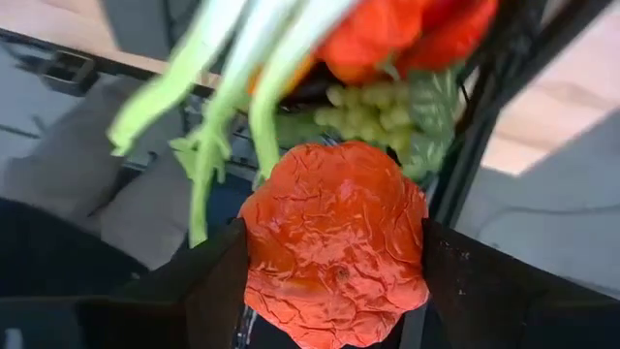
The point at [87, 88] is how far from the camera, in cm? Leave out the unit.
39
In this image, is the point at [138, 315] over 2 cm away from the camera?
Yes.
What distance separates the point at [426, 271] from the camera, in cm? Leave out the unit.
10
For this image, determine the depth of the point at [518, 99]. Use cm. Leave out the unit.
34
